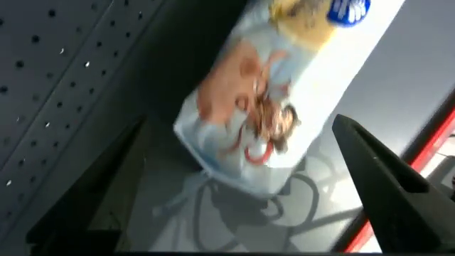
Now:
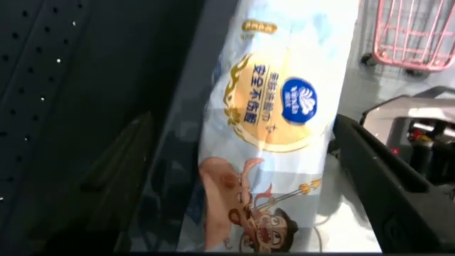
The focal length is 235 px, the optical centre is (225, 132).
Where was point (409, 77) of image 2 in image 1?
out of view
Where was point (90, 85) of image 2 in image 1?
[175, 33]
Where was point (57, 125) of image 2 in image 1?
[131, 64]
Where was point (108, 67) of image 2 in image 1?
[200, 18]
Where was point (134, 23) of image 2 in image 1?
out of view
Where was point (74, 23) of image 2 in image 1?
out of view
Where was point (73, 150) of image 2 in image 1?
[141, 96]
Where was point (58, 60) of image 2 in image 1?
out of view
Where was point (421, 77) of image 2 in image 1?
out of view
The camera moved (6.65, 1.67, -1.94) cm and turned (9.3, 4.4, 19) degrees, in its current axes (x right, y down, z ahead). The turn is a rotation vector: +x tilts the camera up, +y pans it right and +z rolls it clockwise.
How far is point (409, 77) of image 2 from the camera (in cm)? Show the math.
Match in image 1: out of view, so can't triangulate
Depth by eye ≈ 103.1 cm
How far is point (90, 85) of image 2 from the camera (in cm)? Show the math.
Match in image 1: (175, 33)
Lens distortion: small
With the camera's turn undone = (175, 33) rotated by (-9.3, -4.4, -19) degrees = (136, 97)
Disparity in x = 136 - 90 = 46 px
Pixels from centre = 136 - 225 = -89 px
Depth = (focal length * move right - pixels from centre * move ahead) / disparity = (235 * 6.65 - (-89) * (-1.94)) / 46 = (1562.75 - 172.66) / 46 = 1390.09 / 46 = 30.2 cm
